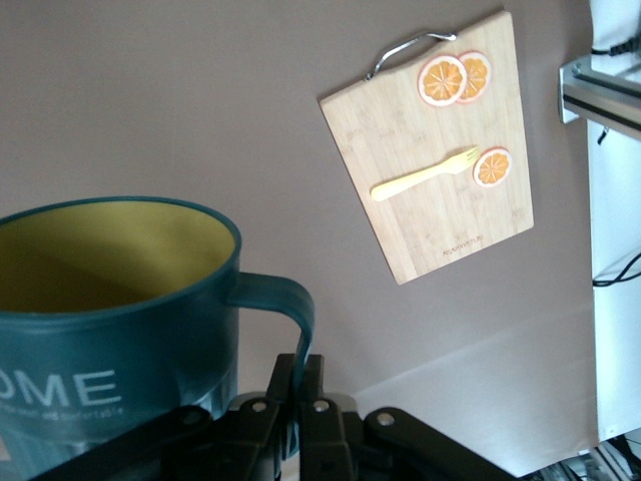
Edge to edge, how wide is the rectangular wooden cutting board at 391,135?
238 mm.
